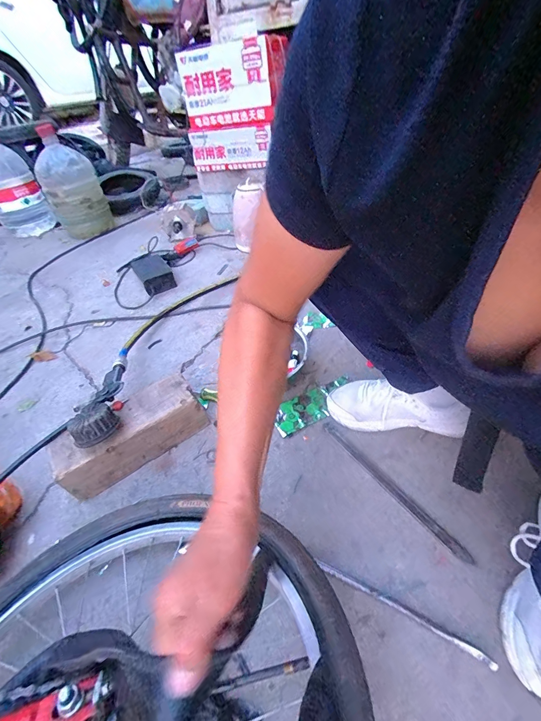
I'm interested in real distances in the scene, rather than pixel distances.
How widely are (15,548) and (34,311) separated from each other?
746mm

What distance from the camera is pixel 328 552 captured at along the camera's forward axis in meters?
0.471

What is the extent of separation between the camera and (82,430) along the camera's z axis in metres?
0.504

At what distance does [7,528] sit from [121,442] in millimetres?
222

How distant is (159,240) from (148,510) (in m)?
1.078

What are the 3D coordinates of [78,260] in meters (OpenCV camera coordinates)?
(-0.746, -0.390, 1.284)

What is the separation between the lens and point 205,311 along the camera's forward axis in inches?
37.22

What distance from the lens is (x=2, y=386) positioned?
769mm

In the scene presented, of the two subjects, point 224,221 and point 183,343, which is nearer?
point 183,343

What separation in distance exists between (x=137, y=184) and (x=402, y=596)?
2.028 metres

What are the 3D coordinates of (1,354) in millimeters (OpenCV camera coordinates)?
(-704, -16, 865)

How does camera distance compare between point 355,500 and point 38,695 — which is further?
point 355,500

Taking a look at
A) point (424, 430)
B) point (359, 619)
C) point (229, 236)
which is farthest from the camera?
point (229, 236)

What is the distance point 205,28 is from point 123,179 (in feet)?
2.611

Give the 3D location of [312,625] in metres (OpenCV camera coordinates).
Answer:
(0.041, 0.259, 0.323)

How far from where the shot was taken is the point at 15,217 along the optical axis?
140.5cm

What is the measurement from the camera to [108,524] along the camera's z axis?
47.4 centimetres

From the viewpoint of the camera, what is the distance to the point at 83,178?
54.23 inches

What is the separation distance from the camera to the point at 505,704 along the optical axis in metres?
0.349

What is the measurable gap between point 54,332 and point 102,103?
75.11 inches

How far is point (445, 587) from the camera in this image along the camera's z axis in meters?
0.426

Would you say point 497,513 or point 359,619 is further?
point 497,513

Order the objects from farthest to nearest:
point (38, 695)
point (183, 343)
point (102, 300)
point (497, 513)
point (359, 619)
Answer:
1. point (102, 300)
2. point (183, 343)
3. point (497, 513)
4. point (359, 619)
5. point (38, 695)
